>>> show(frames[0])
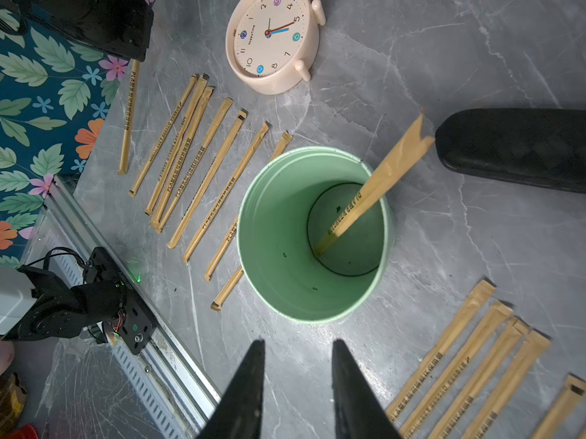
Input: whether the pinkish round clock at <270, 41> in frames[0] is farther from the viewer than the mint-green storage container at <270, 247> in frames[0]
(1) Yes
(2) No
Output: (1)
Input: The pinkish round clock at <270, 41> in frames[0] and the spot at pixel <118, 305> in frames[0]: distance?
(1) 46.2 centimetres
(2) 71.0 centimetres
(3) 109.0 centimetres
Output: (1)
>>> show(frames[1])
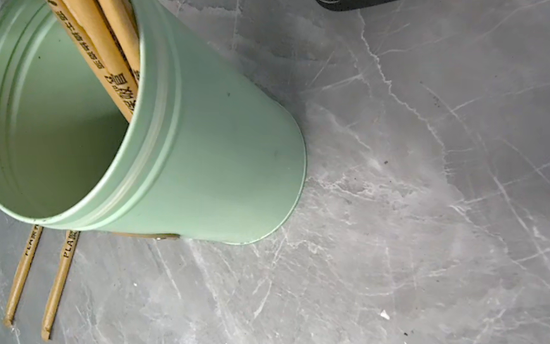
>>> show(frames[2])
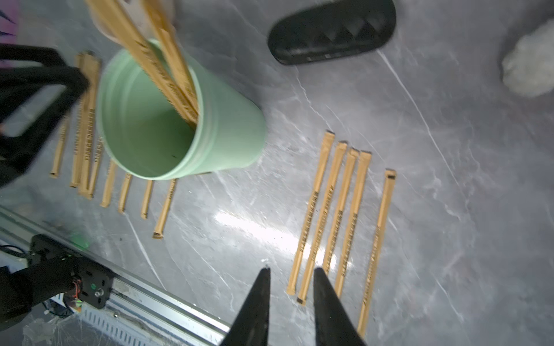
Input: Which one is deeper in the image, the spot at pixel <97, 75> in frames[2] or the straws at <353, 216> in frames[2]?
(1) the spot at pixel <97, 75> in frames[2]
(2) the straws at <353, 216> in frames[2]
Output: (1)
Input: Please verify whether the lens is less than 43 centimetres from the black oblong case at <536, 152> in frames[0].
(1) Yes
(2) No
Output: (1)
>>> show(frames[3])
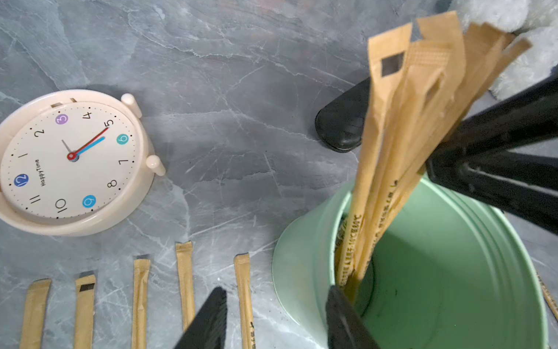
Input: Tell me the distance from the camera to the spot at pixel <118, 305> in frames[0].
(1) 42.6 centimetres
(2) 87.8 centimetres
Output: (1)
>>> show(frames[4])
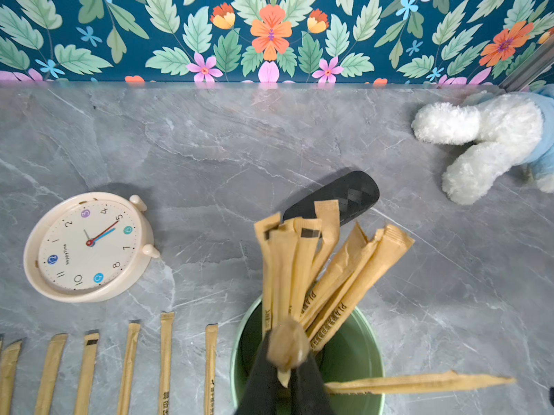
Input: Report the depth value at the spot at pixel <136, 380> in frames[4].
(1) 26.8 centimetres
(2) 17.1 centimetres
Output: (1)
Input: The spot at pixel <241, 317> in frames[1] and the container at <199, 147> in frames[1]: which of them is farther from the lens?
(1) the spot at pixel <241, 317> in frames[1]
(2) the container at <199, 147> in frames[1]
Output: (1)
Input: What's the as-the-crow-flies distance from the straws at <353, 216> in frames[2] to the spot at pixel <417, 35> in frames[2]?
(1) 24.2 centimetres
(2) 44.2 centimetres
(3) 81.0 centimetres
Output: (1)
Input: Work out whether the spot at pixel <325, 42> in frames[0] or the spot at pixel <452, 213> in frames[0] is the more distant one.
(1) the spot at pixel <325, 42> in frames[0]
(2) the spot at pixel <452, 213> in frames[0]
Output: (1)
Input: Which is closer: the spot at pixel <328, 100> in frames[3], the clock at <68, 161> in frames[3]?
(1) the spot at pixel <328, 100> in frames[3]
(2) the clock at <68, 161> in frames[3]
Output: (2)
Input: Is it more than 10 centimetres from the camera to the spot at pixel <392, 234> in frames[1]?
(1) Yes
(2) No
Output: (1)
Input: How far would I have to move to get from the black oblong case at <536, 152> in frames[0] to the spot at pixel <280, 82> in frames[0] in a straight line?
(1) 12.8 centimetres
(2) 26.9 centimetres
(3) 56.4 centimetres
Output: (2)
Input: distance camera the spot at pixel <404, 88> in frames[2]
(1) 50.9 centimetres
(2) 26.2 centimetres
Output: (2)
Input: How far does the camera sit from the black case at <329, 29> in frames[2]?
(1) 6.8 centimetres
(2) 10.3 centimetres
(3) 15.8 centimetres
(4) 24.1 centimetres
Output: (4)
